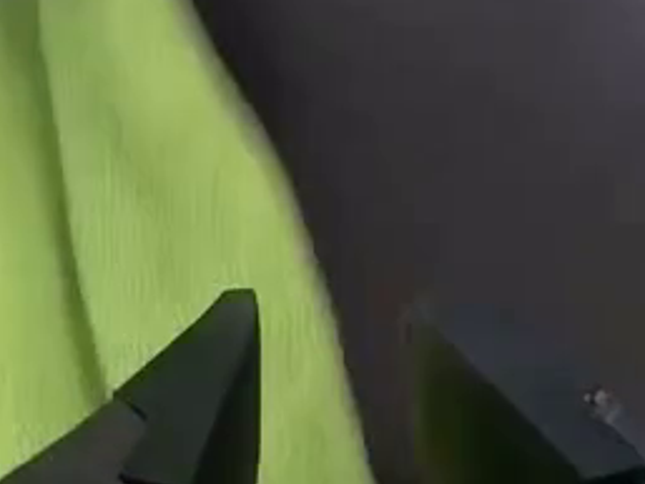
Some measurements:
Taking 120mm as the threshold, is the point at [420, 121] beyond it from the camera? yes
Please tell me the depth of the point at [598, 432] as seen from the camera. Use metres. Close to 0.071m.
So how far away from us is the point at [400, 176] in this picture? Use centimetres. Maybe 19.9cm.
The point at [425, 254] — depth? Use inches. 7.4in.
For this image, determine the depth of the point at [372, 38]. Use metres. 0.221m.
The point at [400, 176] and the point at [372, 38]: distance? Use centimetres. They're about 4.5cm apart.
